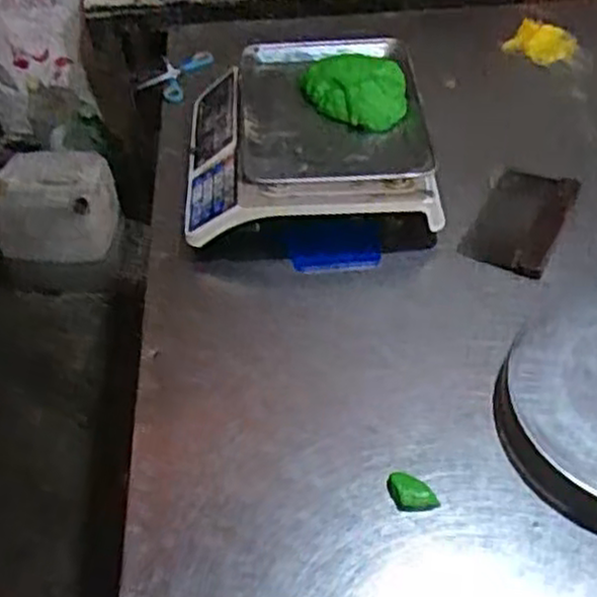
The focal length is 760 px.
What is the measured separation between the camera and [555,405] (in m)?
0.782

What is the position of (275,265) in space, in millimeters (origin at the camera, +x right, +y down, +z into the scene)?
(-30, -40, 1006)

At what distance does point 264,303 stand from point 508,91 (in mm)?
590

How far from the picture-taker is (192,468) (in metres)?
0.788

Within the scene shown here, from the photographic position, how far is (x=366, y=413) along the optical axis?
32.70 inches

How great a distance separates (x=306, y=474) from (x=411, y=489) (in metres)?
0.110

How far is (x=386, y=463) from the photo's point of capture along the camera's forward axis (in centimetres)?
78.2

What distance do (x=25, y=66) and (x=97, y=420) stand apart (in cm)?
122.1

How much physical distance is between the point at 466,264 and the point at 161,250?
397 mm

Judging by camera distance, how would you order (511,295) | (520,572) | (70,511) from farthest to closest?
1. (70,511)
2. (511,295)
3. (520,572)

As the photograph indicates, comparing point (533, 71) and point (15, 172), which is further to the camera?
point (15, 172)

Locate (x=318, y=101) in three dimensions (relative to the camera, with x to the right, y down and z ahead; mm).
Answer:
(27, -260, 1065)

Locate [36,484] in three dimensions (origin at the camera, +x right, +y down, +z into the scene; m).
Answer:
(-0.622, 0.443, 1.765)

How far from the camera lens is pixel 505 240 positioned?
99.6cm

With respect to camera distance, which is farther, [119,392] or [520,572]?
[119,392]

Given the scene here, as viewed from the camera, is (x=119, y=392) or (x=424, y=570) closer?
(x=424, y=570)

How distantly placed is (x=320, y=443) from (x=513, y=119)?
69.3 centimetres

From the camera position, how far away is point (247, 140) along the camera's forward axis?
3.339ft

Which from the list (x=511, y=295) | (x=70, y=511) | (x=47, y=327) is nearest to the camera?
(x=511, y=295)

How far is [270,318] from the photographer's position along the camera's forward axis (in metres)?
0.944

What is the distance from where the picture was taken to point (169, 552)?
72.0cm

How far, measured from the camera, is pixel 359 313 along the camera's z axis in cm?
93.8

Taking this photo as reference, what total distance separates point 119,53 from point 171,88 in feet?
1.923
